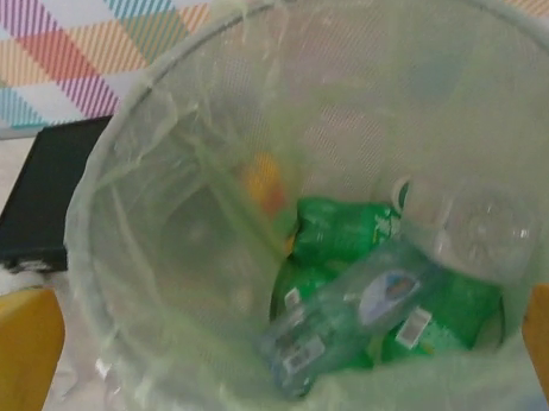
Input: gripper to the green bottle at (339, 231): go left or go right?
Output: right
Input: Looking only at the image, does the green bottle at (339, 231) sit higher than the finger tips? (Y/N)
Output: Y
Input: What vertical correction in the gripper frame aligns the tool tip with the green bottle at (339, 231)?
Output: 19.2 centimetres down
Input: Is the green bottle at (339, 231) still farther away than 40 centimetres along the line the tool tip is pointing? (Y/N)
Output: N
